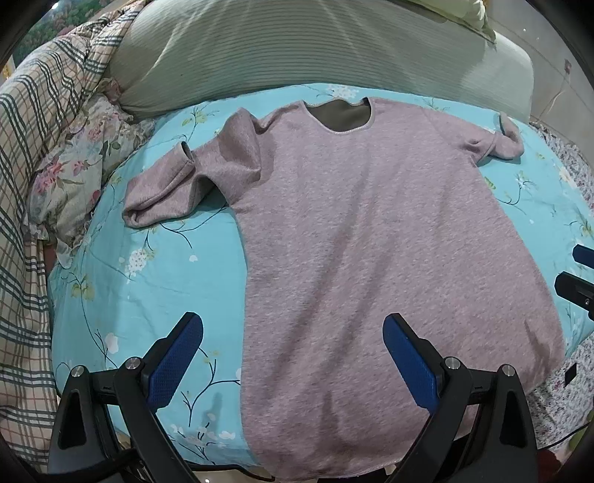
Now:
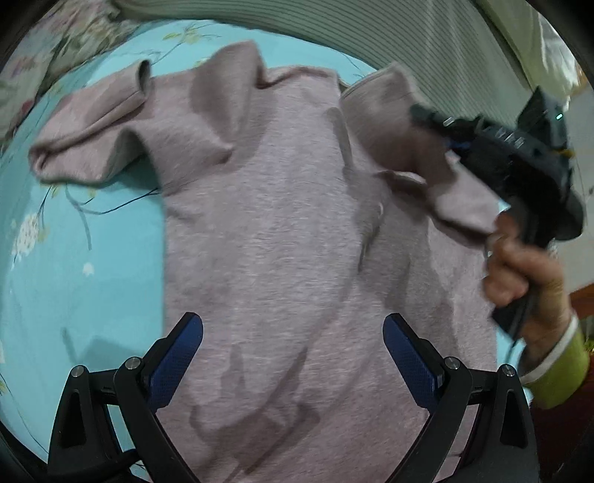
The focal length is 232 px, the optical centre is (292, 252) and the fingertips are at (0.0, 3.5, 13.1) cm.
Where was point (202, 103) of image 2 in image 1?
[231, 155]
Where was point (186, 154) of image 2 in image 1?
[235, 179]
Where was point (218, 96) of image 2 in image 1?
[239, 147]
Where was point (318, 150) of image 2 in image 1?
[309, 152]
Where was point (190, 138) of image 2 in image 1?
[234, 171]
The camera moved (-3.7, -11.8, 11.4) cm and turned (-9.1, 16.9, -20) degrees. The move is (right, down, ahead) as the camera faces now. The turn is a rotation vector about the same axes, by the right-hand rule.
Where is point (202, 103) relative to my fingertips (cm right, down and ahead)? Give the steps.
In image 1: (231, 155)
Lens distortion: too large to triangulate
Depth by eye ≈ 21.5 cm
Right of the camera ≈ -10.6 cm
Down from the camera ≈ -17.4 cm
From the fingertips = (right, down, depth) - fingertips = (-10.6, -17.4, 21.5) - (0.0, 3.5, 13.1) = (-10.6, -20.9, 8.4) cm
Between the fingers? no
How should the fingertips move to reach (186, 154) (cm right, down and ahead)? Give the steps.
In image 1: (235, 179)
Lens distortion: too large to triangulate
Depth by eye ≈ 18.6 cm
Right of the camera ≈ -10.0 cm
Down from the camera ≈ -9.2 cm
From the fingertips = (right, down, depth) - fingertips = (-10.0, -9.2, 18.6) - (0.0, 3.5, 13.1) = (-10.0, -12.7, 5.5) cm
Between the fingers? no
